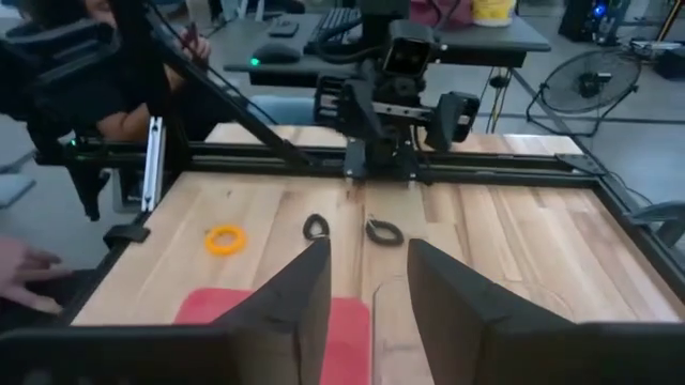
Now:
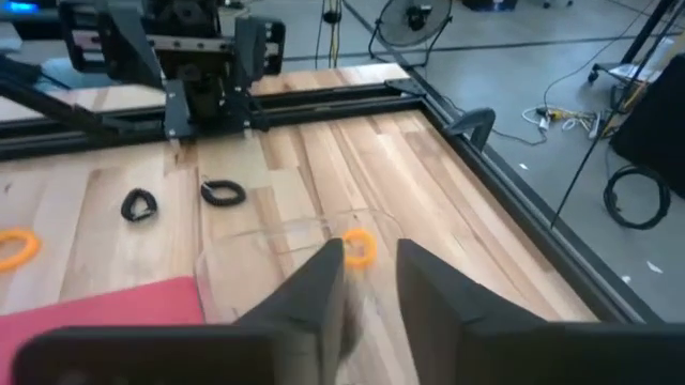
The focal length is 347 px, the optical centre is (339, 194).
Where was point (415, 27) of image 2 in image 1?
[587, 94]
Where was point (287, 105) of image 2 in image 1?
[450, 164]
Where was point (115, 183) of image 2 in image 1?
[299, 205]
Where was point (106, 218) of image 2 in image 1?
[289, 232]
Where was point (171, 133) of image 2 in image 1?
[349, 172]
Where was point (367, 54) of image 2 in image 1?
[524, 116]
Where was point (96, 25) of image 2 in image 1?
[340, 92]
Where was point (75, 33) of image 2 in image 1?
[323, 96]
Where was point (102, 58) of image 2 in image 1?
[335, 114]
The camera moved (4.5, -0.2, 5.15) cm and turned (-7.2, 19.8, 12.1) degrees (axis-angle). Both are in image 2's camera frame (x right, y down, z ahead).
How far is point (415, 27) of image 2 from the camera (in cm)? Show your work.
Same point in image 1: (587, 94)
Lens distortion: small
Corrected for the turn = (587, 94) rotated by (7.2, -19.8, -12.1) degrees = (418, 30)
Disparity in x = 418 - 415 = 3 px, too small to triangulate
Estimated depth ≈ 256.6 cm
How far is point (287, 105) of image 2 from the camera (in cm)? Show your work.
Same point in image 1: (450, 164)
Lens distortion: small
Corrected for the turn = (450, 164) rotated by (7.2, -19.8, -12.1) degrees = (315, 112)
Disparity in x = 315 - 287 = 28 px
Pixels from centre = 315 - 339 = -24 px
Depth = (focal length × move right - pixels from centre × move ahead) / disparity = (347 × 4.5 - (-24) × 5.15) / 28 = (1561.5 - (-123.6)) / 28 = 1685.1 / 28 = 60.2 cm
